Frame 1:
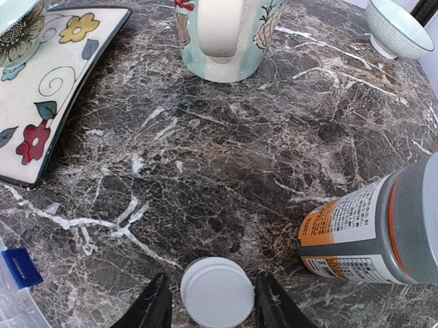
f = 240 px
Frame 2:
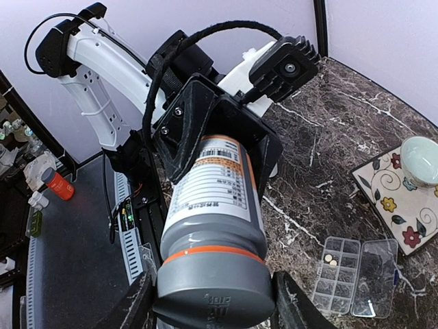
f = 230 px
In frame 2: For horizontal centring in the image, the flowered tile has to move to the left.
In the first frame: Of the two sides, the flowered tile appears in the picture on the left.
